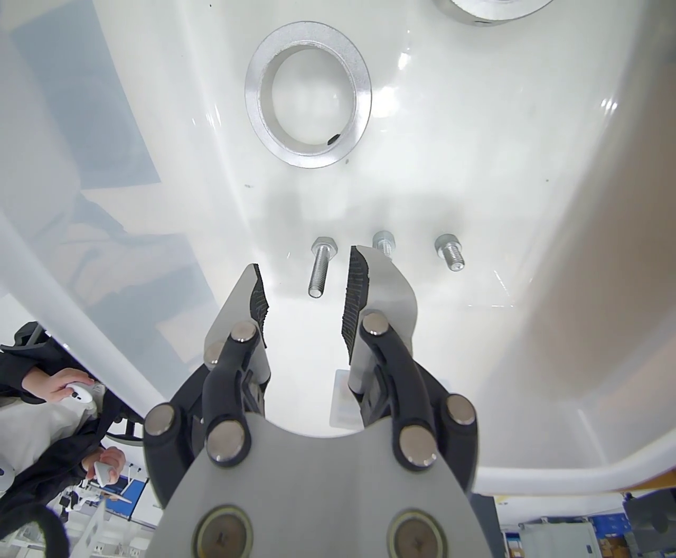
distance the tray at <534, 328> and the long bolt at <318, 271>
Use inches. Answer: 5.5 inches
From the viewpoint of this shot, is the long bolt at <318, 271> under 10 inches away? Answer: Yes
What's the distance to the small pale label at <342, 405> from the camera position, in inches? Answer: 5.0 inches
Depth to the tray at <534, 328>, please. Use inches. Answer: 5.9 inches
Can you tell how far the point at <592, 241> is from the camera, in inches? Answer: 4.4 inches
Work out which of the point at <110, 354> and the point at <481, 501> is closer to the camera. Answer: The point at <110, 354>
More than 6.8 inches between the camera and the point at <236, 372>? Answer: No
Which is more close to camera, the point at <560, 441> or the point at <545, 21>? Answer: The point at <545, 21>
